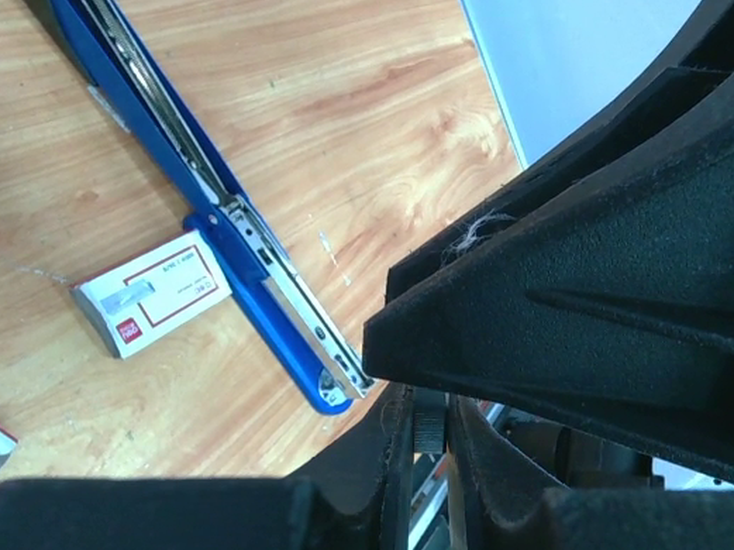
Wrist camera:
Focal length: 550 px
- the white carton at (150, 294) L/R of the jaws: left
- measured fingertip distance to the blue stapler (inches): 8.7
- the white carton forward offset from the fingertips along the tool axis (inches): 3.9
